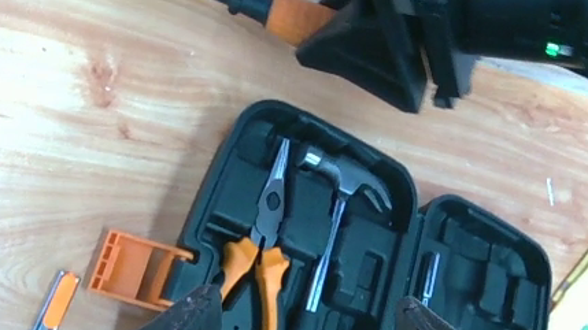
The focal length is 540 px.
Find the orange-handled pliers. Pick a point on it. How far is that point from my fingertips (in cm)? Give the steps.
Where the fingertips would meet: pixel (305, 304), depth ≈ 14.9 cm
Orange-handled pliers: pixel (259, 247), depth ≈ 32.4 cm
Ahead = object depth − fingertip depth = 32.4 − 14.9 = 17.5 cm
Right of the fingertips ≈ -2.9 cm
Down from the fingertips ≈ -1.3 cm
Total distance = √(ahead² + right² + down²) = √(17.5² + (-2.9)² + (-1.3)²) = 17.8 cm
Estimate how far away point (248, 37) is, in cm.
35.7
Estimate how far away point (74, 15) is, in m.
0.30
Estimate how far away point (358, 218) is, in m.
0.35
